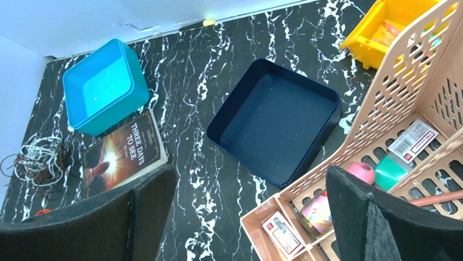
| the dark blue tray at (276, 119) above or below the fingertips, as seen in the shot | Above. |
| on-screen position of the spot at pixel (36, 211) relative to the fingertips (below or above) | Below. |
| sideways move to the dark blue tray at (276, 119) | Right by 3.7 centimetres. |
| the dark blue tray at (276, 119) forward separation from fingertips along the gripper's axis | 27.7 centimetres. |
